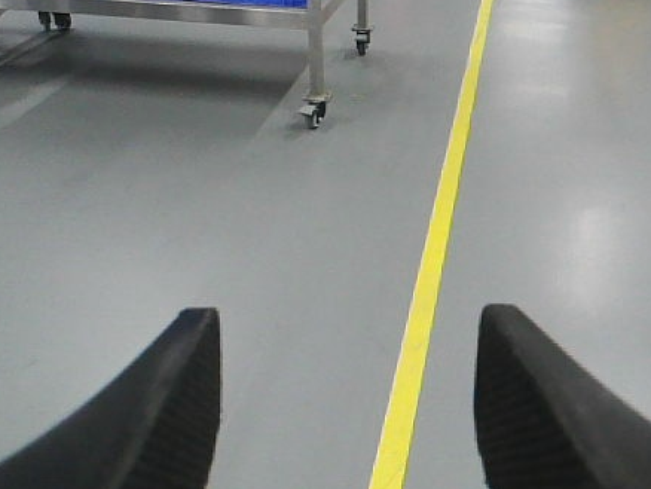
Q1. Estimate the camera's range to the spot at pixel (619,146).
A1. I'd estimate 256 cm.

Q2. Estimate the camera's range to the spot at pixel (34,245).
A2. I'd estimate 202 cm.

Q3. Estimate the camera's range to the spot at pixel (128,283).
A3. I'd estimate 175 cm.

